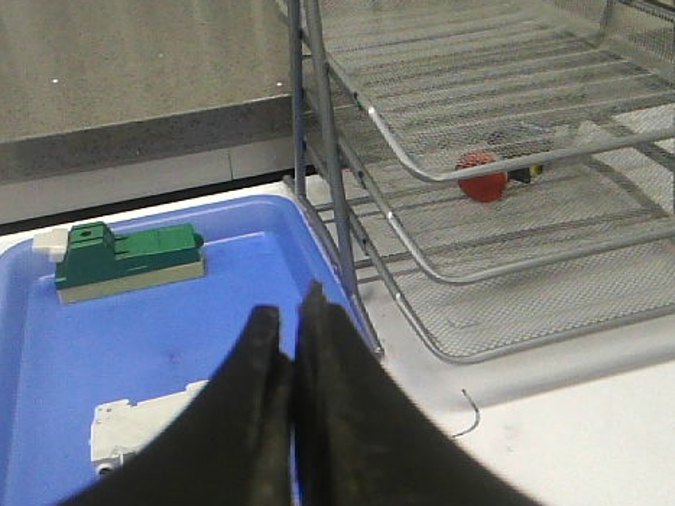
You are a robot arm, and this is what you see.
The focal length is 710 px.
How far away from the viewer does point 402,146 sit?

0.419 m.

What's the range from the camera to point 461,278?

0.426 m.

From the camera, how far is point 210,114?

0.676 m.

What's the straight distance from point 133,237 over to point 402,146?

0.280 m.

depth check: point 617,337 vs point 143,100, which is farther

Point 143,100.

Which is nearer to the camera, would you say: point 67,469 or point 133,237?

Point 67,469.

Distance between point 67,469 and point 143,100 please

0.385 m.

